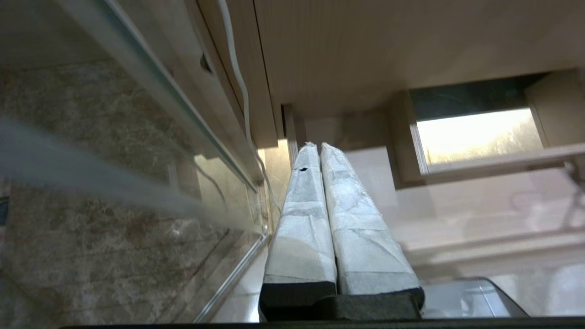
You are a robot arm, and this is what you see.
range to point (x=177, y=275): 88 cm.
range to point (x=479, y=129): 77 cm.
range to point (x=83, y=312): 86 cm.
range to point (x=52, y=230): 92 cm.
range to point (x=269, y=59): 42 cm.
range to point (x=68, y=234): 91 cm.
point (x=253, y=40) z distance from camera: 37 cm.
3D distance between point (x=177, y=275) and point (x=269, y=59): 72 cm.
